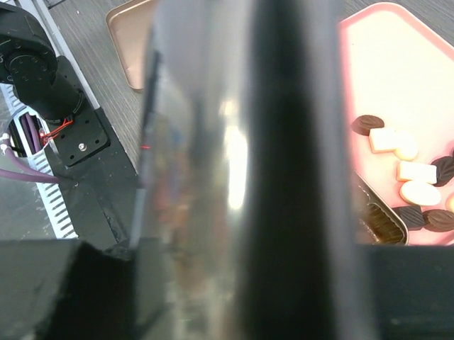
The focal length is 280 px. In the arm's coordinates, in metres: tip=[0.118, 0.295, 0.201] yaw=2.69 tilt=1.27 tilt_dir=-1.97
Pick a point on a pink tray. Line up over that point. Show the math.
Pink tray: at (397, 78)
Spot straight below the gripper: (248, 247)
Offset right in the picture ≈ 0.203 m
Offset up in the picture ≈ 0.215 m
Picture right, in the arm's axes = (cos(yaw), sin(yaw)) = (cos(2.69), sin(2.69)) = (-0.900, 0.436)
Picture up, in the arm's axes = (-sin(yaw), cos(yaw)) = (-0.436, -0.900)
Move = offset right × picture right + offset up × picture up = 0.203 × (-0.900, 0.436) + 0.215 × (-0.436, -0.900) = (-0.276, -0.105) m
Goal = tip + move = (0.118, 0.295) + (-0.276, -0.105) = (-0.158, 0.190) m
Length of the move = √((-0.276)² + (-0.105)²) = 0.295 m
Lined up before moving (within 0.02 m)? 0.295 ≥ 0.02, so no
